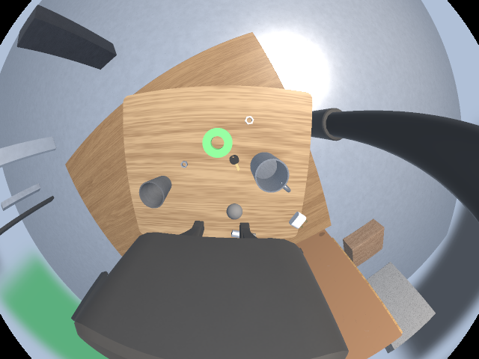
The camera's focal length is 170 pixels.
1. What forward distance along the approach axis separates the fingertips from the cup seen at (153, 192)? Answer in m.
0.272
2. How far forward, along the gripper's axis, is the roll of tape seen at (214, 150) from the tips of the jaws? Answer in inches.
11.2
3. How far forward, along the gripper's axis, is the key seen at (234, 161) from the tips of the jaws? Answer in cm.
30.2
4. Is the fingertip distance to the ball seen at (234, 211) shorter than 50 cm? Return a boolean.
True
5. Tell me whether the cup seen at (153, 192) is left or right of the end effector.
left
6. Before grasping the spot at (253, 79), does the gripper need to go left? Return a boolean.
False
